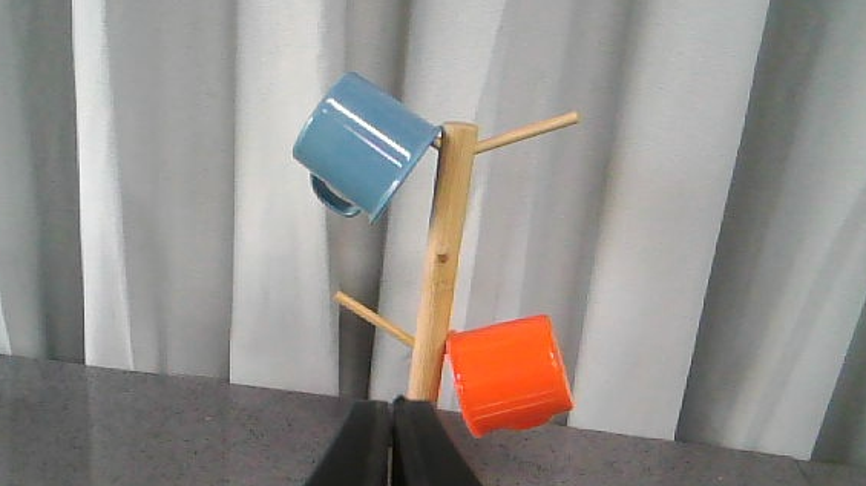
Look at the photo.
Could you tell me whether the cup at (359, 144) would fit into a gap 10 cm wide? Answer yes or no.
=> Yes
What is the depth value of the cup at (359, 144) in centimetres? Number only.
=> 44.3
